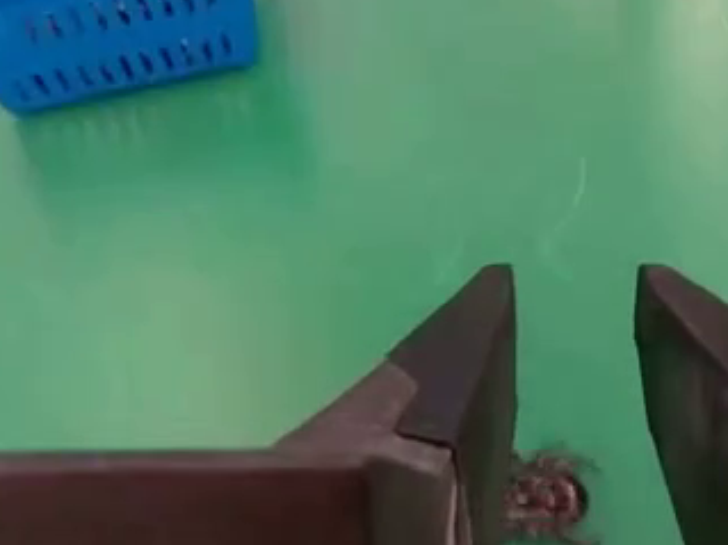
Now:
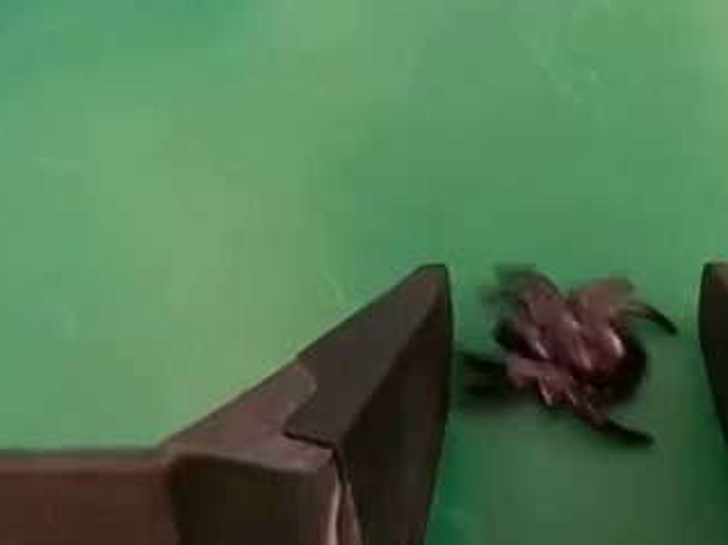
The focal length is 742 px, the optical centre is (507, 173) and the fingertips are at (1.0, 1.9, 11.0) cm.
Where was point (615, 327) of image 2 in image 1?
[567, 476]
